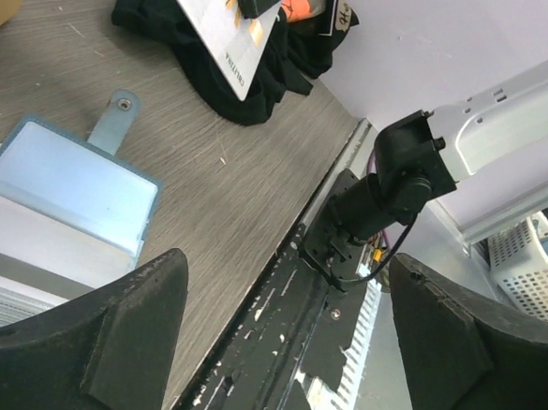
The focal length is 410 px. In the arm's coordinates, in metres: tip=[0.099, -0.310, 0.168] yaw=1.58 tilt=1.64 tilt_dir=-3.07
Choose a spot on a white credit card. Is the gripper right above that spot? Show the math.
White credit card: pixel (11, 248)
Going straight down, the gripper lands at: (116, 387)
Error right in the picture ≈ -0.082 m
Error up in the picture ≈ 0.045 m
Picture right, in the arm's axes = (cos(yaw), sin(yaw)) = (cos(1.58), sin(1.58)) = (-0.009, 1.000)
Picture up, in the arm's axes = (-sin(yaw), cos(yaw)) = (-1.000, -0.009)
Move = error right × picture right + error up × picture up = -0.082 × (-0.009, 1.000) + 0.045 × (-1.000, -0.009) = (-0.044, -0.082) m
New position = tip + move = (0.099, -0.310) + (-0.044, -0.082) = (0.055, -0.392) m
Distance to move = √((-0.044)² + (-0.082)²) = 0.093 m
Lined up (within 0.02 m)? 0.093 ≥ 0.02, so no
